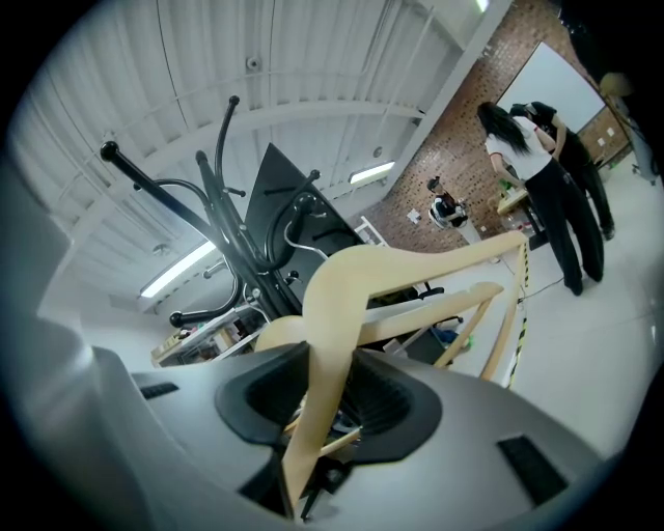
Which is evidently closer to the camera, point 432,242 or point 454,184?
point 454,184

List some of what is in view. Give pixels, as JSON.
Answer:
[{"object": "clothes hanger", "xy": [348, 286]}]

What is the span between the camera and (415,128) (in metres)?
2.361

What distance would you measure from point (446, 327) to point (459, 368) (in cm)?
72.0

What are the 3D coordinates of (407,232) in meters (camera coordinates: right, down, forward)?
(2.069, -0.832, 3.997)

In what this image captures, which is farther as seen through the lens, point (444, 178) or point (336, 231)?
point (444, 178)

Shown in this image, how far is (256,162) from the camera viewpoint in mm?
1532

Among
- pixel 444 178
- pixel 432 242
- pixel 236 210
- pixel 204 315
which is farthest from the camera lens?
pixel 432 242

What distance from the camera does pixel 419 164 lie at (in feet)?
8.995

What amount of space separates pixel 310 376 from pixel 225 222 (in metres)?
0.240

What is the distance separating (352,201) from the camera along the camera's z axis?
3.503m

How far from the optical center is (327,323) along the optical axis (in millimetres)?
107

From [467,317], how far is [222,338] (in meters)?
3.229

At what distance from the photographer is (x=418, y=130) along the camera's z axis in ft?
7.482

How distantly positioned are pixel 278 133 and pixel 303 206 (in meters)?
1.761

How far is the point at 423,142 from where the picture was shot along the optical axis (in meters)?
2.393

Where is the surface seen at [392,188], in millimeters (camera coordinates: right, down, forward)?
(1556, -1910, 3615)

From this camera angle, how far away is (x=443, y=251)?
3347 mm
